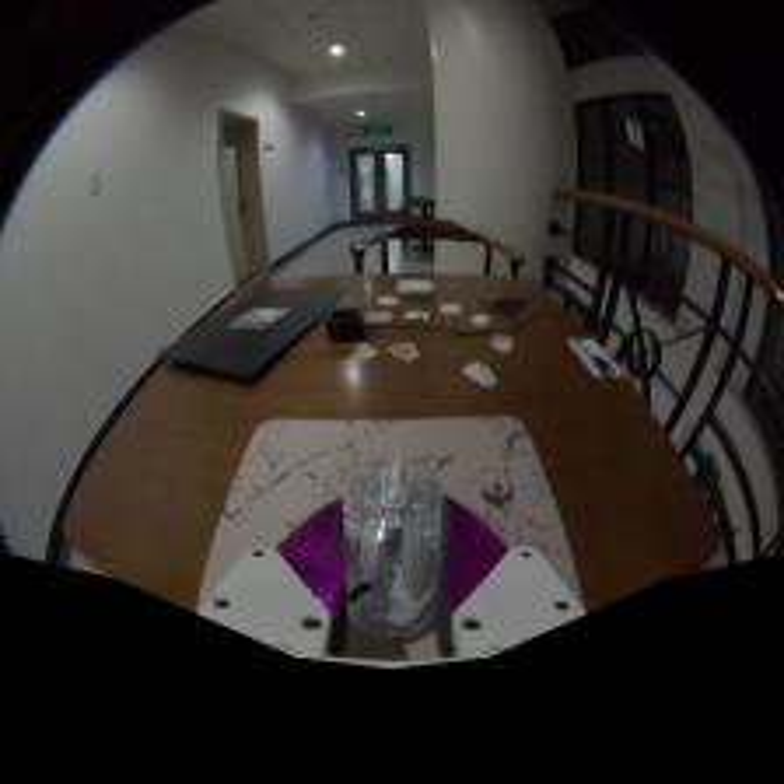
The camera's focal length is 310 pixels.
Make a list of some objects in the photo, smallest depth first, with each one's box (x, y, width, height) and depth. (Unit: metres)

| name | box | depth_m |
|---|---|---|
| marble pattern mat | [200, 416, 381, 186] | 0.241 |
| white card | [462, 364, 35, 24] | 0.353 |
| small sticker | [388, 343, 32, 17] | 0.395 |
| small sticker | [350, 343, 28, 17] | 0.397 |
| black laptop | [158, 290, 188, 95] | 0.406 |
| black power adapter | [326, 308, 42, 35] | 0.407 |
| small sticker | [490, 332, 24, 22] | 0.408 |
| black cable | [364, 298, 161, 38] | 0.512 |
| wooden chair | [350, 217, 175, 59] | 1.200 |
| wooden chair | [402, 196, 36, 60] | 4.352 |

